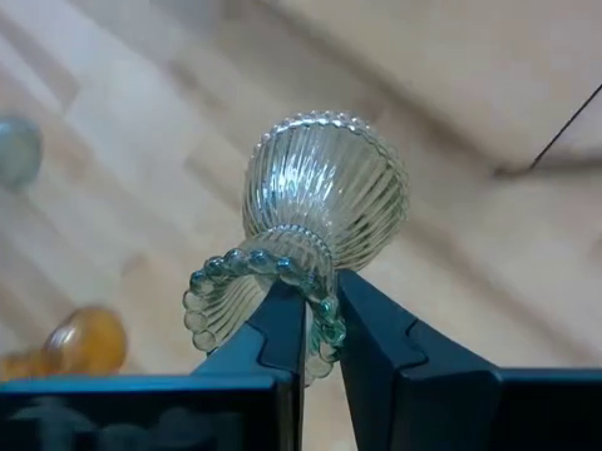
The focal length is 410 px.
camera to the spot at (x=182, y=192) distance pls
approximately 354 mm
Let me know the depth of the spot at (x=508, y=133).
approximately 250 mm
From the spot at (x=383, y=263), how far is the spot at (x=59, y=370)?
approximately 278 mm
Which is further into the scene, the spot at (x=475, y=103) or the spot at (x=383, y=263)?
the spot at (x=383, y=263)
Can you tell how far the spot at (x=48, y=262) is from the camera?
approximately 392 mm
